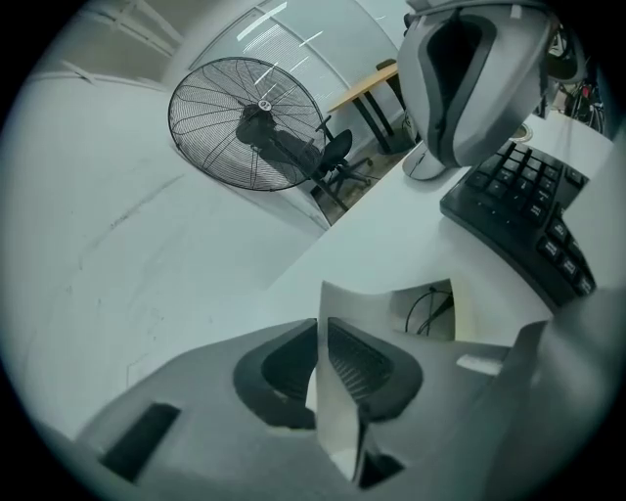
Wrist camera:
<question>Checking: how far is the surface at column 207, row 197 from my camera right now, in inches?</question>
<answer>13.9 inches.</answer>
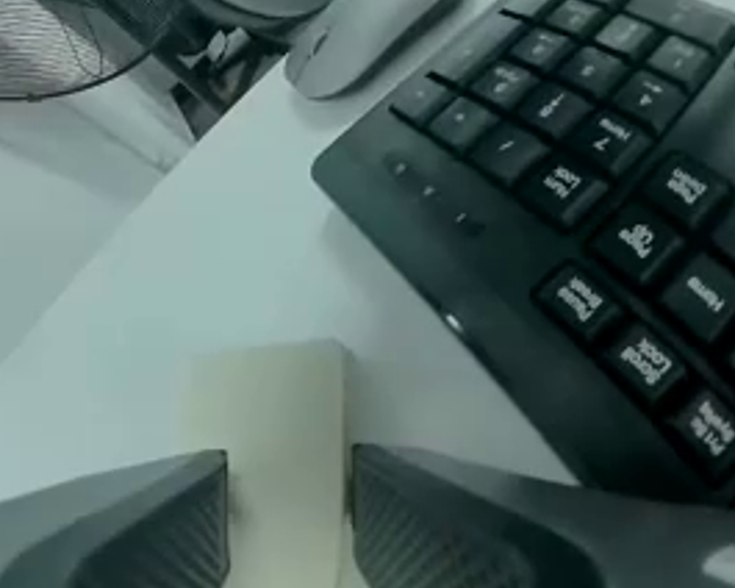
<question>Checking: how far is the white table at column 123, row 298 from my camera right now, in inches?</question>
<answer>8.2 inches.</answer>
